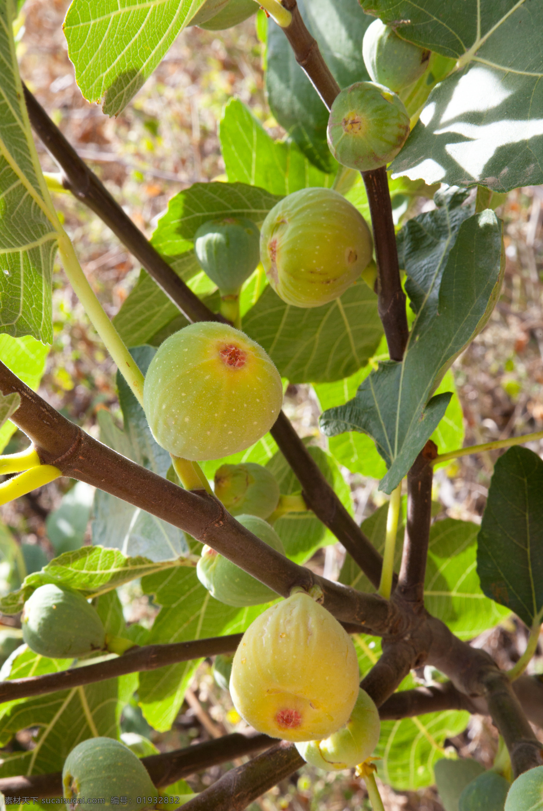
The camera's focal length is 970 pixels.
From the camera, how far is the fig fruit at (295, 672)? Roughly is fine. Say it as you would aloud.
three hundred one millimetres

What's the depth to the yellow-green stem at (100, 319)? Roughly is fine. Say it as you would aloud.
three hundred thirty-nine millimetres

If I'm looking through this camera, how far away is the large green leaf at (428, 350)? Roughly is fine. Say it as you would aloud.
three hundred ninety millimetres

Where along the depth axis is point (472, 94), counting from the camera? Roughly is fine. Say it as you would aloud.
three hundred fifty-six millimetres

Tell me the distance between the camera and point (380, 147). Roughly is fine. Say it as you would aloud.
three hundred fifty-four millimetres

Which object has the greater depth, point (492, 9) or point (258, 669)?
point (492, 9)

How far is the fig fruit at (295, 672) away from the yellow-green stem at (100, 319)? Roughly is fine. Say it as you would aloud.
one hundred thirty-seven millimetres

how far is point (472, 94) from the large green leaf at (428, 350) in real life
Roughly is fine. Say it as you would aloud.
ninety-nine millimetres

